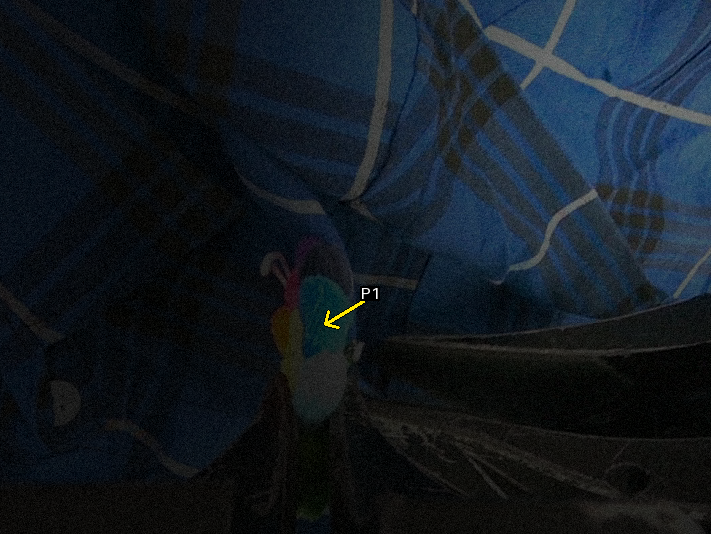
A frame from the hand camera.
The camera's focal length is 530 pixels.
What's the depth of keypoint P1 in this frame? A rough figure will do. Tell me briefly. It's about 12 centimeters away.
